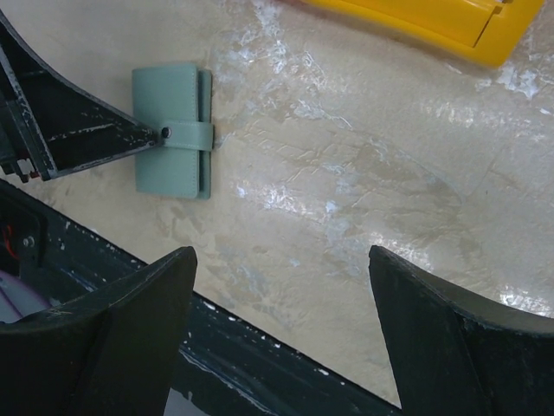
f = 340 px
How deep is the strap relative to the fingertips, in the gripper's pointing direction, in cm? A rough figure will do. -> 14 centimetres
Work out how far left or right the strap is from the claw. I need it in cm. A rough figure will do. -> Left by 7 centimetres
